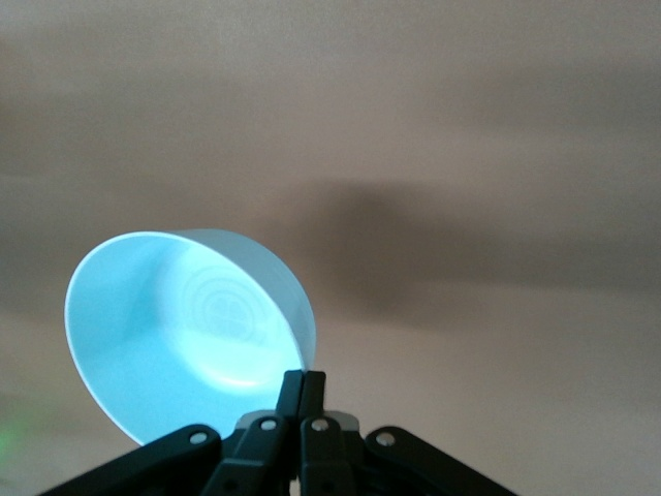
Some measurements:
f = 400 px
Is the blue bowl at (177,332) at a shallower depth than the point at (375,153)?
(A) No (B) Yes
(B)
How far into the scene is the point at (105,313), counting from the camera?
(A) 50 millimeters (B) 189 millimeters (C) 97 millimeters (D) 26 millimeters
(B)
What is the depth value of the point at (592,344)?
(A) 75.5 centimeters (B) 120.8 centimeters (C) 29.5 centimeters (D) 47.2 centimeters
(C)
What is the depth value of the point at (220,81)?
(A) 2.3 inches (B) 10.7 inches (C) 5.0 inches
(B)
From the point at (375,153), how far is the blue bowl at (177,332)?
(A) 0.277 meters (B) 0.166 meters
(B)
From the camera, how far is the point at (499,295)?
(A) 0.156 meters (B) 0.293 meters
(B)
